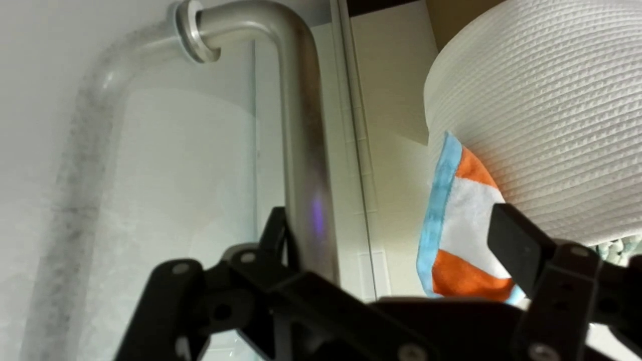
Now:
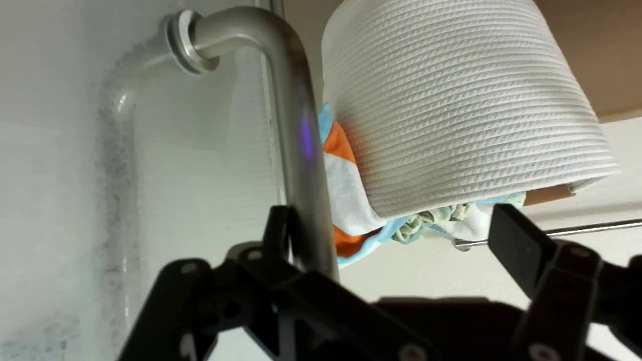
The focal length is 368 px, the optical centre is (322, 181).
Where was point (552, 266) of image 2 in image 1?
on the gripper
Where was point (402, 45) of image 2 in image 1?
[546, 59]
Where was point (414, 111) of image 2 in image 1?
[572, 126]
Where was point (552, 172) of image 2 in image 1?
out of view
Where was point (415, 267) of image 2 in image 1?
hidden
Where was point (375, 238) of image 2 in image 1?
hidden
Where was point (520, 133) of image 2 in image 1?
out of view
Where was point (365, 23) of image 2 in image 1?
[495, 44]
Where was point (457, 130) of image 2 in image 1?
[637, 143]
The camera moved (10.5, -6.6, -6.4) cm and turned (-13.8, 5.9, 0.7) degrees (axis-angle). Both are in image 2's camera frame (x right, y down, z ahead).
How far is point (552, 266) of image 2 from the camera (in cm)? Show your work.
Match in image 1: it moves with the camera, so can't triangulate
Estimated depth: about 10.4 cm
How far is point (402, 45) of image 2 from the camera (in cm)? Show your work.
Match in image 1: (546, 59)
Lens distortion: small
With the camera's turn undone = (546, 59) rotated by (13.8, -5.9, -0.7) degrees = (517, -42)
Parallax in x = 517 - 402 = 115 px
Pixels from centre = 517 - 322 = 195 px
Depth = (focal length * move right - pixels from centre * move ahead) / parallax = (368 * 10.5 - 195 * (-6.4)) / 115 = (3864 - (-1248)) / 115 = 5112 / 115 = 44.5 cm
